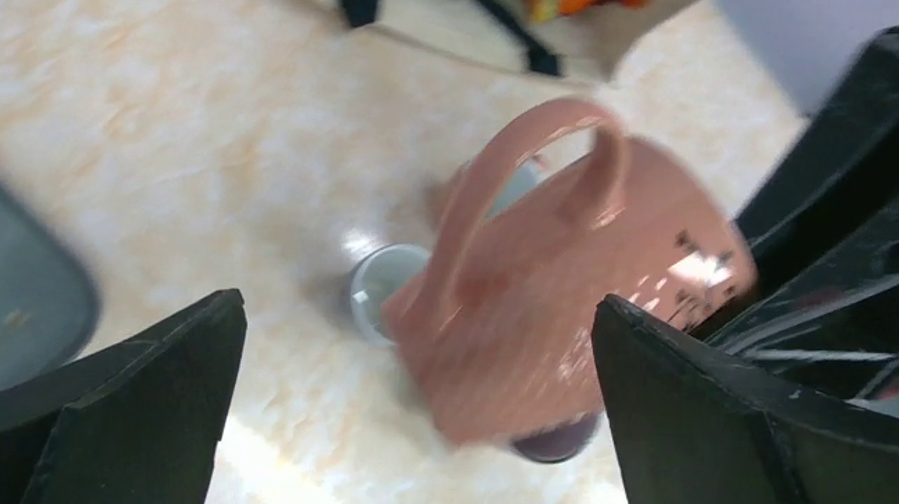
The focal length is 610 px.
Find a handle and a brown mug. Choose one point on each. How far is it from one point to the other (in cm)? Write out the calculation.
Handle: pixel (557, 119), depth ≈ 15.8 cm
Brown mug: pixel (618, 231), depth ≈ 17.5 cm
Offset in the image plane ≈ 3.7 cm
Depth offset = 17.5 - 15.8 = 1.7 cm
Straight-line distance = sqrt(offset in the image plane^2 + depth offset^2) = sqrt(3.7^2 + 1.7^2) = 4.1 cm
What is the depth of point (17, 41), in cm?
42.0
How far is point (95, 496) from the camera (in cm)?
8.1
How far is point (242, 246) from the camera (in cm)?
45.2
